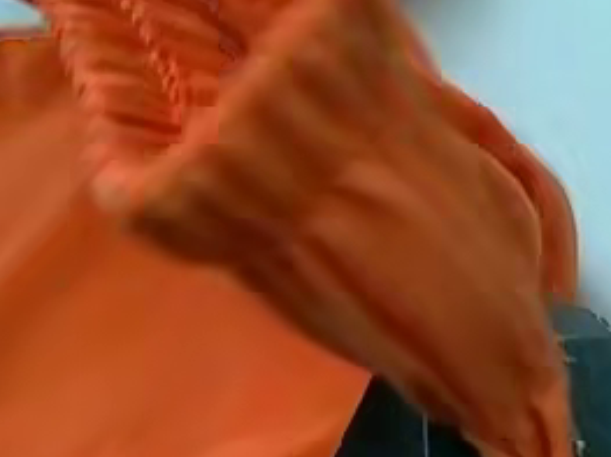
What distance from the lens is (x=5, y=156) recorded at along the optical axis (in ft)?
0.866

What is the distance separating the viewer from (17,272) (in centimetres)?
22.6

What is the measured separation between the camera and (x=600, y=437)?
0.062 m

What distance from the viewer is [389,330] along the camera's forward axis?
6.4 cm

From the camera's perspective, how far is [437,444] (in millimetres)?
64

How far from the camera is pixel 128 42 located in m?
0.076

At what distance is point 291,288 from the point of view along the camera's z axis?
0.064 m
